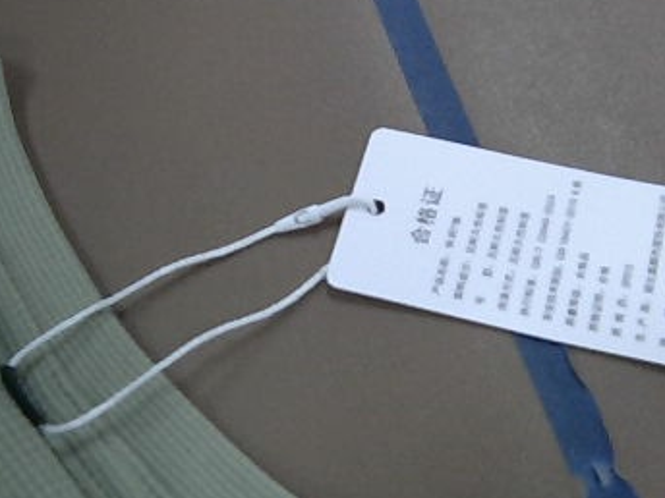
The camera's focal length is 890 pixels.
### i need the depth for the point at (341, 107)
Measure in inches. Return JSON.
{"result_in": 8.3}

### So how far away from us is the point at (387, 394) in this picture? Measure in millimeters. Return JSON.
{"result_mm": 179}

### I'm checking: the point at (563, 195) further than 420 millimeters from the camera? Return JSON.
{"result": false}

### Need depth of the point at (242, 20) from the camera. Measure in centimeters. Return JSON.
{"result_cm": 22.7}

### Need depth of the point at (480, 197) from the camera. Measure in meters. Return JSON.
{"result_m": 0.195}

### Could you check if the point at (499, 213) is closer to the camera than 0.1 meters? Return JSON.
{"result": false}

